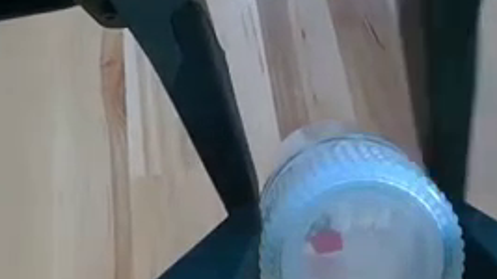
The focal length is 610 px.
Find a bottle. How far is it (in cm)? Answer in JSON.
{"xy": [358, 248], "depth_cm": 9.0}
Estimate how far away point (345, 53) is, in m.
0.36
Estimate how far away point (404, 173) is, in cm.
9.1
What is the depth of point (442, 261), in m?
0.09
